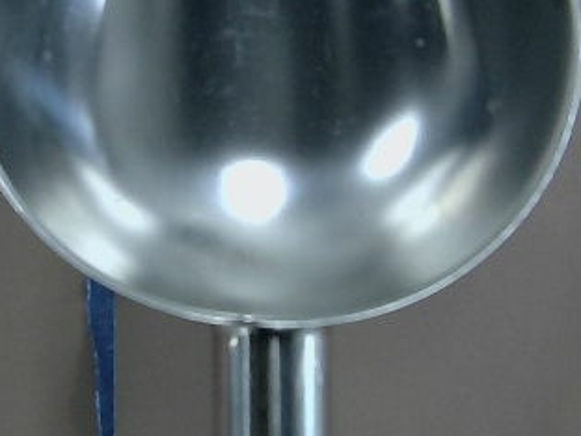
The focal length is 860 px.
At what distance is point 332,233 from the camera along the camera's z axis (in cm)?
14.1

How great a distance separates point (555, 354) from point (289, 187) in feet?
0.649

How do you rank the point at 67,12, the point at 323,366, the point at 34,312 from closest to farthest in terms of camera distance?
the point at 323,366, the point at 67,12, the point at 34,312

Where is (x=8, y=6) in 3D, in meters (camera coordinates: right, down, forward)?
(-0.046, -0.034, 0.136)

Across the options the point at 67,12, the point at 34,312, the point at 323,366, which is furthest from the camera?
the point at 34,312

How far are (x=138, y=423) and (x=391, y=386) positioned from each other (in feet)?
0.299

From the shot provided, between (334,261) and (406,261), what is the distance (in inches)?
0.47

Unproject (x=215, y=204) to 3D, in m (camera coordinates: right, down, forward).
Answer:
(-0.012, -0.002, 0.142)

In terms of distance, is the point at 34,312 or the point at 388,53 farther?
the point at 34,312

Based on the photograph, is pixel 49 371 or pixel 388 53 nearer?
pixel 388 53

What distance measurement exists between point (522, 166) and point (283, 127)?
0.039 m

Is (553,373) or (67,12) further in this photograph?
(553,373)

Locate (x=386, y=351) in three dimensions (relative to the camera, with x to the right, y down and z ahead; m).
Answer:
(0.033, 0.047, 0.308)

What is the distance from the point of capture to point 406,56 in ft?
0.502

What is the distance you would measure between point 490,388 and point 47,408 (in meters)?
0.158

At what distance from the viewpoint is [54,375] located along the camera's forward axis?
0.990ft

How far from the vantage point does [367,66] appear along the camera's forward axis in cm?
15.2

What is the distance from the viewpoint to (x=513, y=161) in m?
0.144

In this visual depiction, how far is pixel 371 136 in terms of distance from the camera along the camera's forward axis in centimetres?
15.1

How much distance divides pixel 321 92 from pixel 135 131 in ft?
0.108

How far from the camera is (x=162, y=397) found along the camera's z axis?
0.998 ft

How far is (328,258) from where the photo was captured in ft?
0.448

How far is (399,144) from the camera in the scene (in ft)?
0.494
